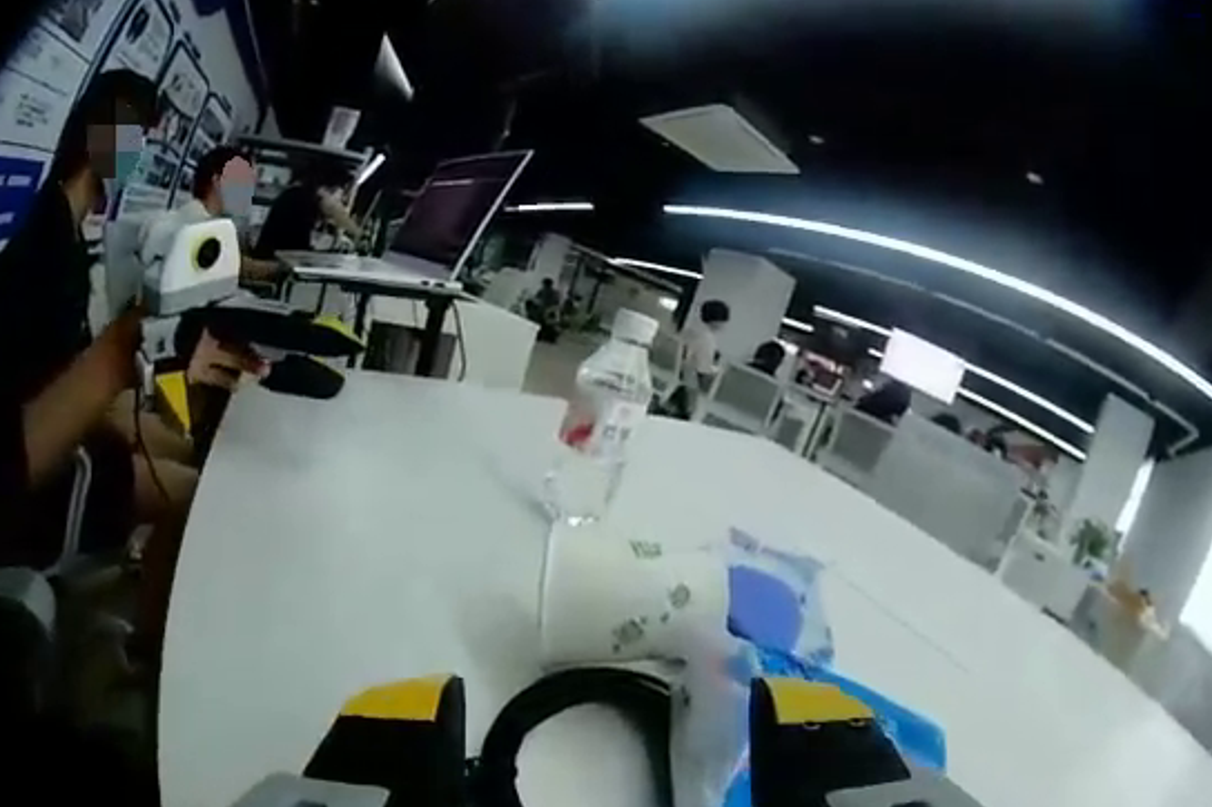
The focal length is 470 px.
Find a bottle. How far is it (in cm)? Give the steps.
Pixel: (607, 409)
Edges: (569, 407), (634, 429)
Size in the image = √((634 - 569)² + (429 - 407)²) = 69 px
Real size ≈ 5.3 cm
Distance from the camera = focal length · real size / size in the image = 470 · 5.3 / 69 = 36.1 cm
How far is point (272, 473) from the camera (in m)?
0.298
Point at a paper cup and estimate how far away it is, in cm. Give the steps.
Pixel: (622, 598)
Edges: (540, 594), (727, 594)
Size in the image = 727 - 540 = 187 px
Real size ≈ 8.6 cm
Distance from the camera = focal length · real size / size in the image = 470 · 8.6 / 187 = 21.6 cm
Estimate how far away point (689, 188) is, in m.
4.514
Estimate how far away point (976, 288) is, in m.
3.376
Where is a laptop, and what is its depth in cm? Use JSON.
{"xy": [457, 201], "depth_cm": 69.4}
